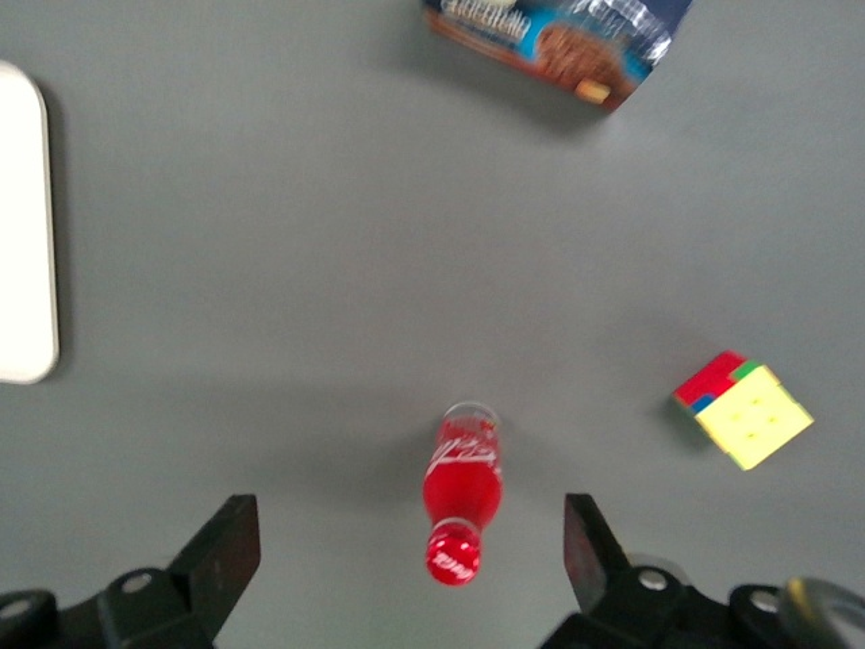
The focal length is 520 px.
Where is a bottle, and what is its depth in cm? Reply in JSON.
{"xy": [464, 473], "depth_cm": 33.2}
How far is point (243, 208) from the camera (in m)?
0.43
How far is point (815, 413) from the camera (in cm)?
42.0
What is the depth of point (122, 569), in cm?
49.4
